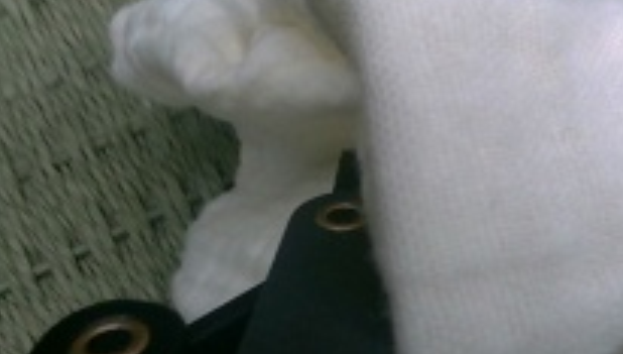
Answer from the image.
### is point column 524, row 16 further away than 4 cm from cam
Yes.

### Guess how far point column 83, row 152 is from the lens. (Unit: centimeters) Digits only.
19.5

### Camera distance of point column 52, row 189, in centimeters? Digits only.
19.2

